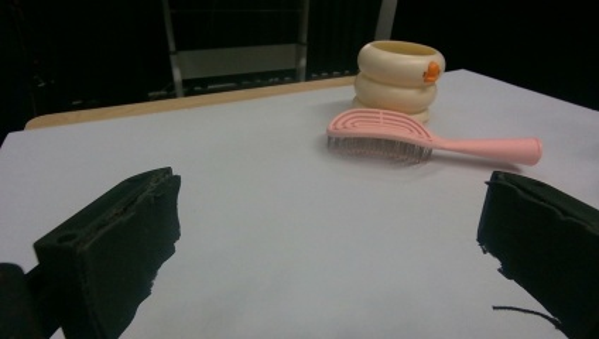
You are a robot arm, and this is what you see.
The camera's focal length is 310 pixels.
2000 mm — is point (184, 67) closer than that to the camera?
yes
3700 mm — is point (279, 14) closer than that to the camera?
yes
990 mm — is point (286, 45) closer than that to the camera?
no
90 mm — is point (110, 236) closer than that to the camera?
yes
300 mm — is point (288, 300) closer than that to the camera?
yes
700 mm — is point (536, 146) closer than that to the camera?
yes
